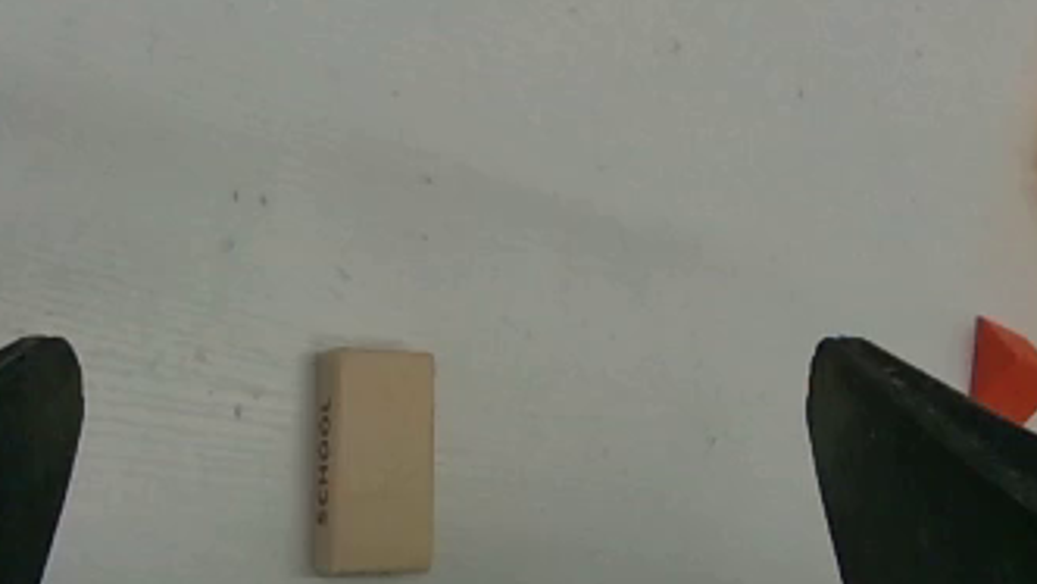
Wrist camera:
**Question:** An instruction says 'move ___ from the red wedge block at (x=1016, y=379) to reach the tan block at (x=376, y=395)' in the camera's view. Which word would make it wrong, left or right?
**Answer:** right

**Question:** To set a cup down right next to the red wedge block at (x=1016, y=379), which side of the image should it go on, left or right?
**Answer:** right

